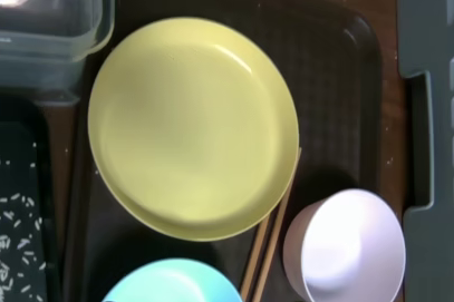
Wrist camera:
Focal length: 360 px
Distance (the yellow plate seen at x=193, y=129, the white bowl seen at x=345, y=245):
19.7 centimeters
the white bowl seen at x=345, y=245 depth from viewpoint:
37.1 centimeters
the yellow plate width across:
18.3 centimeters
